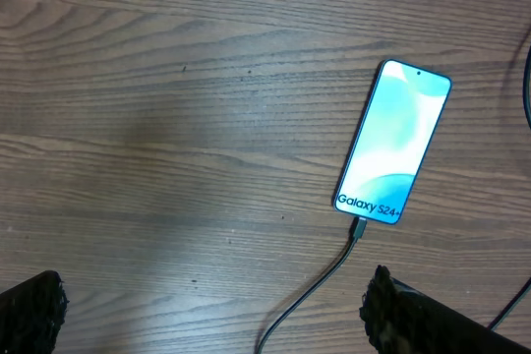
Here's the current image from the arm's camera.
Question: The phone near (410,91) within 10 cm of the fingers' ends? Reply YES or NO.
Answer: NO

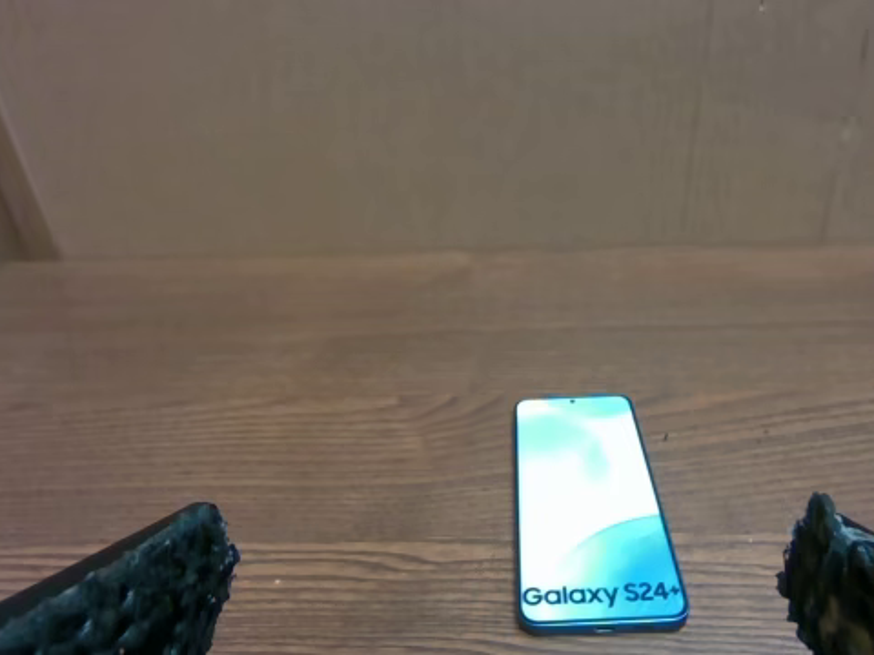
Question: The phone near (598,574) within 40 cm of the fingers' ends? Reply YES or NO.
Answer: YES

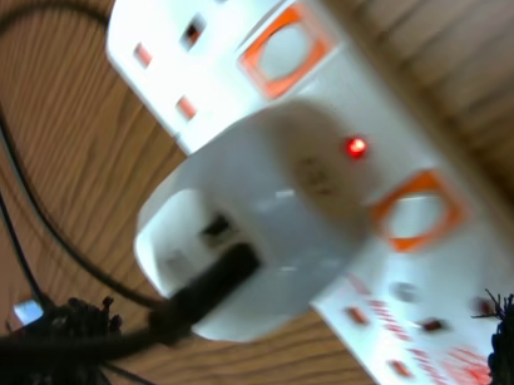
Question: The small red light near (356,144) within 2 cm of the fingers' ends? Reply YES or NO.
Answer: NO

